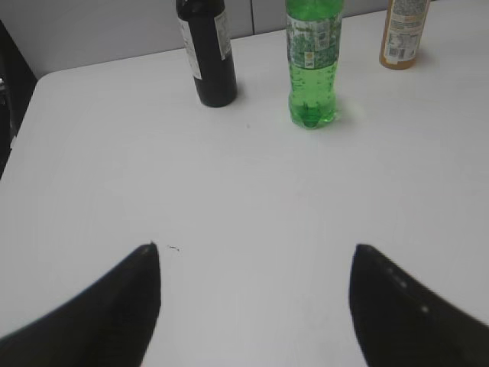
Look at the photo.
fingertip plane to the sprite at (312,68): 33.6 cm
gripper aim correction toward the sprite at (312,68): right: 6.9 cm, up: 3.4 cm
